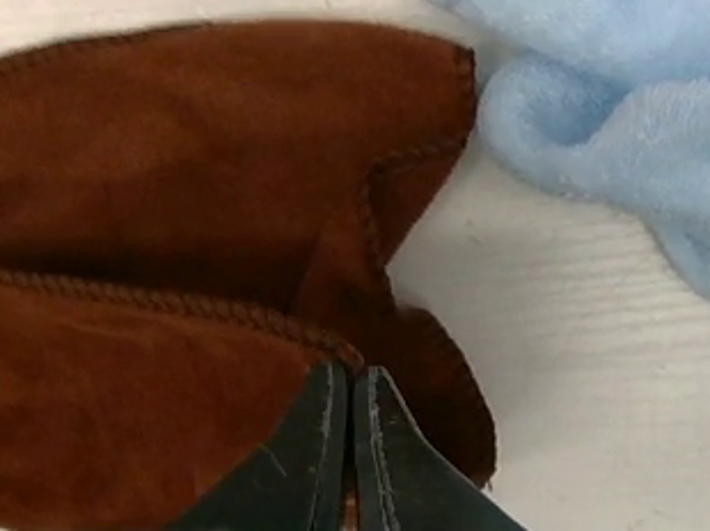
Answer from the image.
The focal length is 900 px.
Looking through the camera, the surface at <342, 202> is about 23.7 cm away.
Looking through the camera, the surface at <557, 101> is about 20.3 cm away.
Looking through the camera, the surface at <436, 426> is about 24.0 cm away.
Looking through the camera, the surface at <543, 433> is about 25.4 cm away.
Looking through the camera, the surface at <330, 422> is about 11.4 cm away.
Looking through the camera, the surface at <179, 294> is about 23.7 cm away.
